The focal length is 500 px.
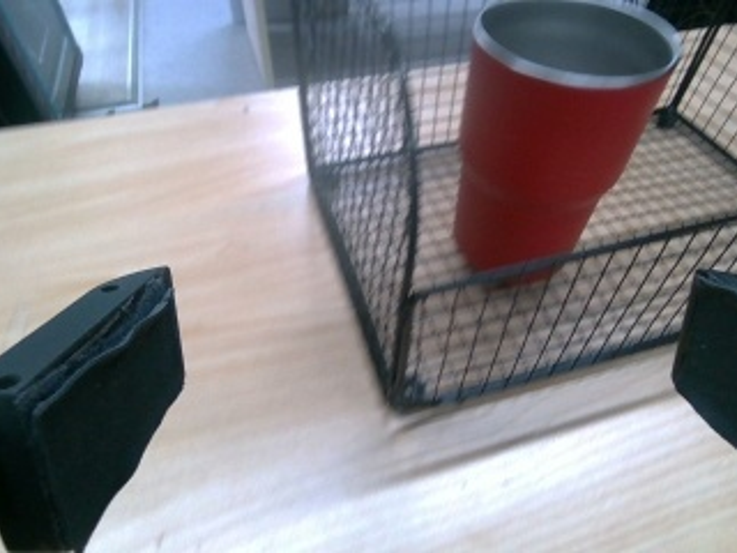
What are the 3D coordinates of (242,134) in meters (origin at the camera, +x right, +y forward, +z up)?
(-0.103, 0.412, 0.116)

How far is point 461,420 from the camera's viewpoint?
24.8cm

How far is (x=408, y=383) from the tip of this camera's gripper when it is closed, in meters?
0.153

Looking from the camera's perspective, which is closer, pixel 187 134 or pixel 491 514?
pixel 491 514

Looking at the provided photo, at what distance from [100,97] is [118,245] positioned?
1.526 metres

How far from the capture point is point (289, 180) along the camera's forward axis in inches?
14.62

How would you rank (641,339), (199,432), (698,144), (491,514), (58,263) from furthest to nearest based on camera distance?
(698,144) → (58,263) → (641,339) → (199,432) → (491,514)

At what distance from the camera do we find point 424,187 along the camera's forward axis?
1.187 ft

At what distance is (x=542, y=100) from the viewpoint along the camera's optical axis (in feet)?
0.642

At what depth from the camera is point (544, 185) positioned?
22.5cm

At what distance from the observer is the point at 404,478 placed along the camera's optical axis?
23.0 centimetres

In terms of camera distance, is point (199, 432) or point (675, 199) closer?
point (199, 432)

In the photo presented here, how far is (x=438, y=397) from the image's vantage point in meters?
0.249

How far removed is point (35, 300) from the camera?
0.976 ft

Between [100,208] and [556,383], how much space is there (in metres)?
0.318

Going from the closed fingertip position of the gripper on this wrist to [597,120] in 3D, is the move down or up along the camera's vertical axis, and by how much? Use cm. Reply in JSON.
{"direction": "up", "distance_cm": 6.4}

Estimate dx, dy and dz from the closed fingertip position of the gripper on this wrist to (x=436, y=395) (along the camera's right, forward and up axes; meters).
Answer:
(0.023, 0.139, -0.058)

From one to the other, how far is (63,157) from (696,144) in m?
0.507

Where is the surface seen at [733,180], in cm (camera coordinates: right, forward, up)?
(27.8, 37.4, 7.3)

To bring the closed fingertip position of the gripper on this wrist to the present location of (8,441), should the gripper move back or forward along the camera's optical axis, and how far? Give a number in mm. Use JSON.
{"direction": "back", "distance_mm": 57}

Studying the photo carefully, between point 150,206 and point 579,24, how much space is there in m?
0.289

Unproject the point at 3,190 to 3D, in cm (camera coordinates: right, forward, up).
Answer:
(-26.5, 36.4, 6.3)

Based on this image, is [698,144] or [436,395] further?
[698,144]

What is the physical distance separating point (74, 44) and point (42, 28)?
223 mm

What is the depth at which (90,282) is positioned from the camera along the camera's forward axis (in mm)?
306

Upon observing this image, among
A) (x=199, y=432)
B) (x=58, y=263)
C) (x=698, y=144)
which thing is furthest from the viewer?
(x=698, y=144)

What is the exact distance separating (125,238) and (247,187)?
0.293 ft
